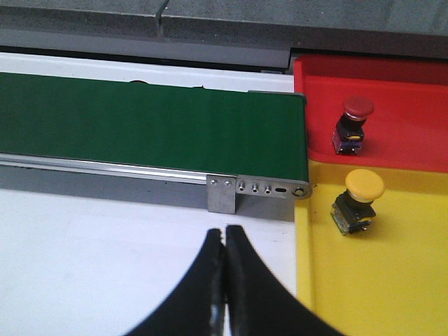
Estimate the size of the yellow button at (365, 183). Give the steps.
Real size: about 3.6 cm
Endpoints: (349, 192), (380, 176)
Size in the image = sqrt((380 - 349)^2 + (192 - 176)^2) = 35 px
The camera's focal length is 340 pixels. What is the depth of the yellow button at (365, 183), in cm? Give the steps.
Distance = focal length * real size / size in the image = 340 * 3.6 / 35 = 35.0 cm
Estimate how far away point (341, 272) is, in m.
0.365
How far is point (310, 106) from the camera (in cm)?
55.3
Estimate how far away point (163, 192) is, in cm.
44.0
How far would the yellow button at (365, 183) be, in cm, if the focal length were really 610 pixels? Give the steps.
Distance = focal length * real size / size in the image = 610 * 3.6 / 35 = 62.7 cm
